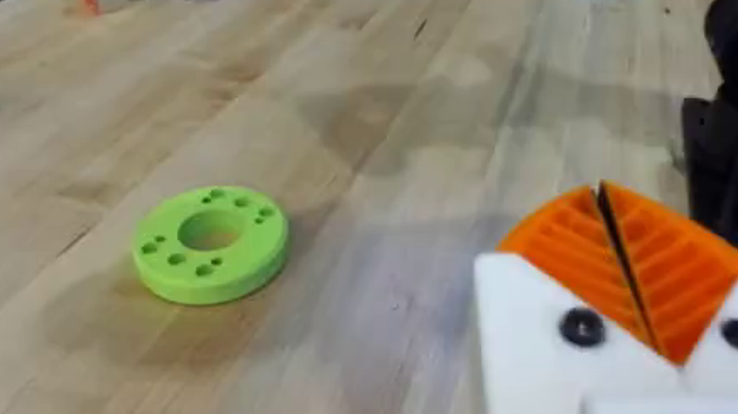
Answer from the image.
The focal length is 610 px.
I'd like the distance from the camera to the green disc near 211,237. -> 38cm.
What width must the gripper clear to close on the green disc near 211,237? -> 9cm.
